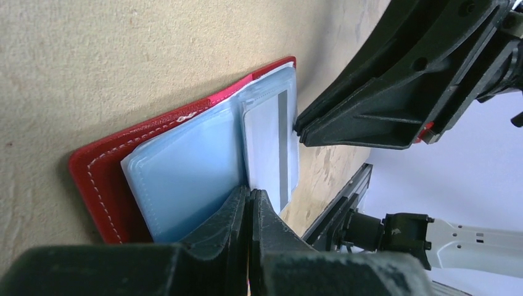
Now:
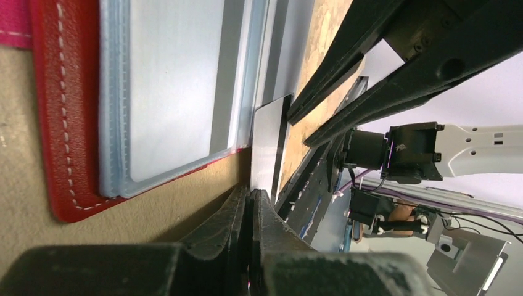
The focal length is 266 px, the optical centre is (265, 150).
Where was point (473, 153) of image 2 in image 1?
[459, 246]
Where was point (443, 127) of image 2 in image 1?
[433, 220]
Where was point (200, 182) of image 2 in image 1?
hidden
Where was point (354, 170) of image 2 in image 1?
[352, 248]
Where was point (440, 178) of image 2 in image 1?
[429, 267]
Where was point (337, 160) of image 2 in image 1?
[336, 236]
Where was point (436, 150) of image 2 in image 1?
[427, 239]
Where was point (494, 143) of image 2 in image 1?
[477, 241]
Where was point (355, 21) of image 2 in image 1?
moved
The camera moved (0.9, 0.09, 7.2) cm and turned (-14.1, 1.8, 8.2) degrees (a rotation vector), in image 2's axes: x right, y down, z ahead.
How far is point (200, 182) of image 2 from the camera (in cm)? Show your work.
Match in image 1: hidden, so can't triangulate
Estimated depth: about 11.8 cm
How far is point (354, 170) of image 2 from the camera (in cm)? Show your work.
Match in image 1: (352, 248)
Lens distortion: small
Corrected for the turn = (352, 248) rotated by (14.1, -1.8, -8.2) degrees = (346, 166)
Shift in x = 346 - 354 = -8 px, too small to triangulate
Estimated depth: about 47.0 cm
